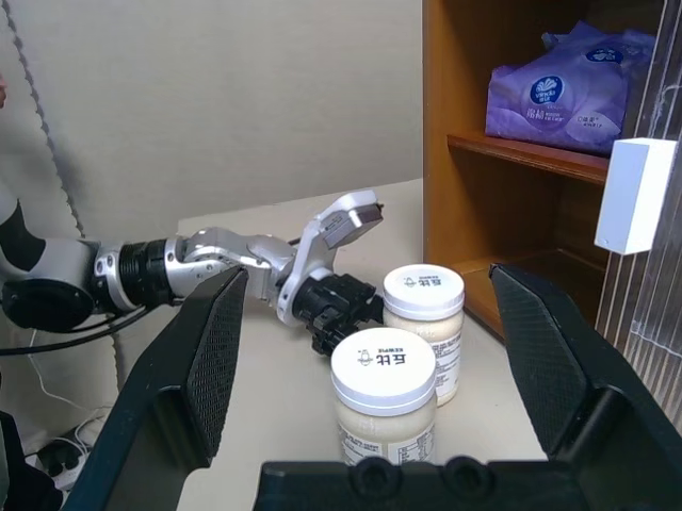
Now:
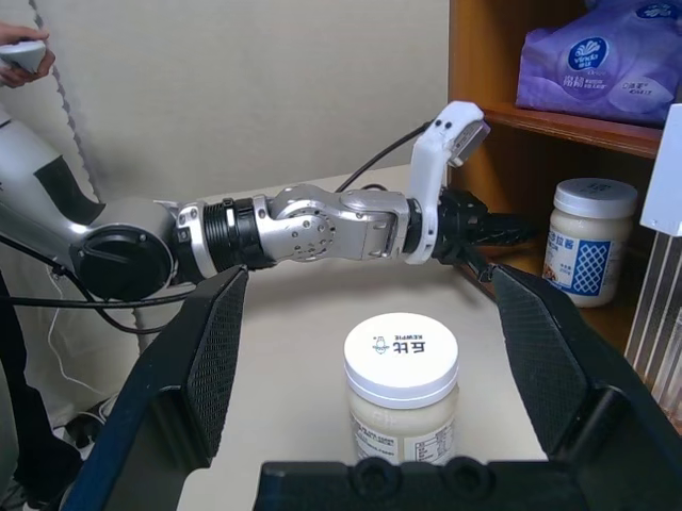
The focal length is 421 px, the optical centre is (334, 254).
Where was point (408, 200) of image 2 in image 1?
moved
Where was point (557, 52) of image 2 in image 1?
[521, 87]
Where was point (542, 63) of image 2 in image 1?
[508, 96]
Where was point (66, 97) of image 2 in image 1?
[45, 118]
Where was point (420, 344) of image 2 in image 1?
[401, 356]
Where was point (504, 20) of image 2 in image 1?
[472, 57]
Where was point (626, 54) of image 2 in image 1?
[579, 92]
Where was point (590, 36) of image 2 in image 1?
[548, 74]
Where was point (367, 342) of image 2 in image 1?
[352, 355]
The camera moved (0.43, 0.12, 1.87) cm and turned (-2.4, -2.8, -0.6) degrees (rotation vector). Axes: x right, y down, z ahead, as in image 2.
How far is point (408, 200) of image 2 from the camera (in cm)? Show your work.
In image 1: it moved, so can't triangulate
Estimated depth: about 33.8 cm
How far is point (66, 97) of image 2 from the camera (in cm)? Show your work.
In image 1: (45, 118)
Lens distortion: small
Without the rotation = (45, 118) rotated by (2.4, 2.8, 0.6) degrees = (72, 100)
Disparity in x = 72 - 66 = 6 px, too small to triangulate
Estimated depth: about 102.8 cm
